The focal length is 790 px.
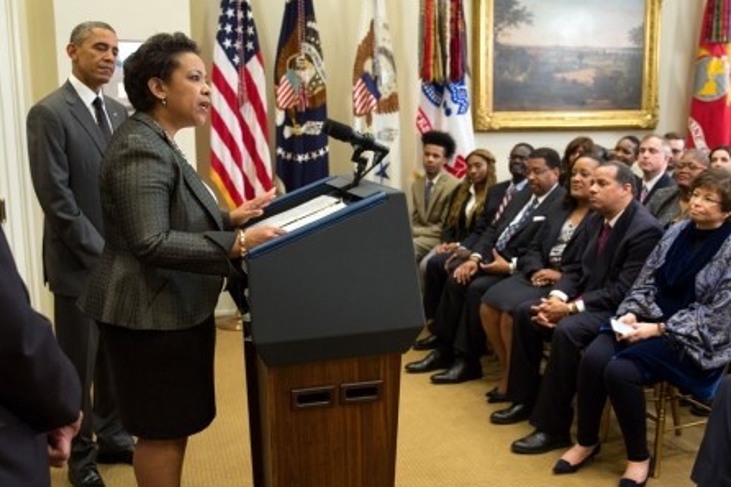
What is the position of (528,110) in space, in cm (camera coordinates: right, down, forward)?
(131, -107, 636)

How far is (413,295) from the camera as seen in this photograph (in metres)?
1.89

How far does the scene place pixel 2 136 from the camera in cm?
430

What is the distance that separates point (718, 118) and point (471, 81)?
2.11 meters

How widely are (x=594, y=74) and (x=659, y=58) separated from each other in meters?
0.64

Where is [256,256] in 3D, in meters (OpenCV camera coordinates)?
(-0.25, 0.03, 1.78)

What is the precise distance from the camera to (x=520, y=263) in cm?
429

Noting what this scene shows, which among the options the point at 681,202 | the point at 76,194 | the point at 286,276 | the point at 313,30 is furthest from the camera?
the point at 313,30

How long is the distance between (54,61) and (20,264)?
3.79 ft

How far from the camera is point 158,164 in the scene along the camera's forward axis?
1.87m

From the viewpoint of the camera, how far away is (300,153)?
5619mm

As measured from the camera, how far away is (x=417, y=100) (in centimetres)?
611

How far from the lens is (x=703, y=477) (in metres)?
2.44

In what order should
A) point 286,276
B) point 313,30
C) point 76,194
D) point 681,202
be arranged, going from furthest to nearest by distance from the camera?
point 313,30, point 681,202, point 76,194, point 286,276

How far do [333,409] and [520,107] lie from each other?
482 centimetres

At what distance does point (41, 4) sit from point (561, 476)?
12.2 ft

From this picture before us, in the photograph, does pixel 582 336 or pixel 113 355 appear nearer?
pixel 113 355

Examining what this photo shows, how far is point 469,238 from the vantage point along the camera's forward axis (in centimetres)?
497

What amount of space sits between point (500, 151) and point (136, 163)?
4.86m

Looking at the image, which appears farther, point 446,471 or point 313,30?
point 313,30

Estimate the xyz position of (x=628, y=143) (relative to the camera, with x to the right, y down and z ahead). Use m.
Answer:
(1.88, -0.71, 5.65)

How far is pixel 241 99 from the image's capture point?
5.45 metres

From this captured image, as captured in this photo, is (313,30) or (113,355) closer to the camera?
(113,355)
